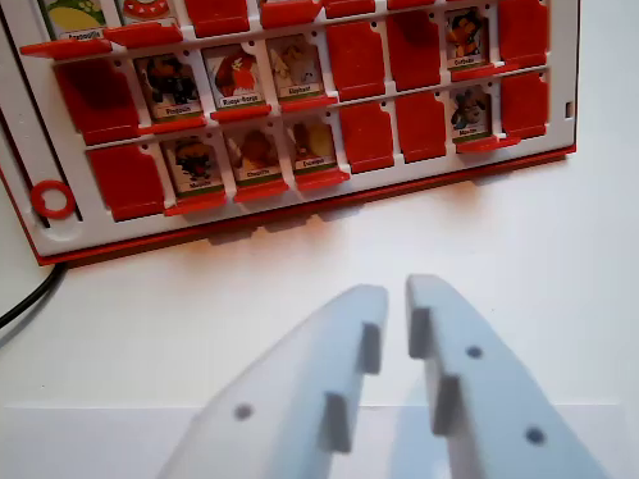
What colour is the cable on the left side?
The cable is black.
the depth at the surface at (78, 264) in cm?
25.0
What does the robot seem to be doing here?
It seems to be working with a board game that has picture cards on flip-up flaps.
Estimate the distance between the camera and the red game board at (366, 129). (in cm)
24.1
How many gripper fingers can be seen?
Two gripper fingers can be seen.
